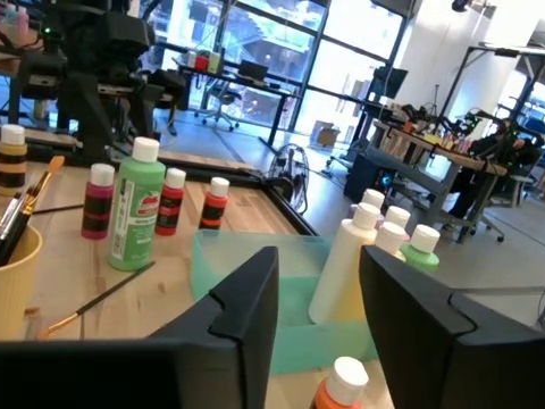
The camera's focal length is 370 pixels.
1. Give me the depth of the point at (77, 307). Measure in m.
Roughly 0.390 m.
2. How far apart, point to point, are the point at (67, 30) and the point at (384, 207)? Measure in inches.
Just about 138.8 in.
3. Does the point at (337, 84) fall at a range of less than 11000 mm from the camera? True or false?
True
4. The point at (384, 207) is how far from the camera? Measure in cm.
Around 368.7 cm.
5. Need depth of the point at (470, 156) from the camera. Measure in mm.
That's 3180 mm.
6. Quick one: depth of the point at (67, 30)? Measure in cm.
Looks like 45.3 cm.
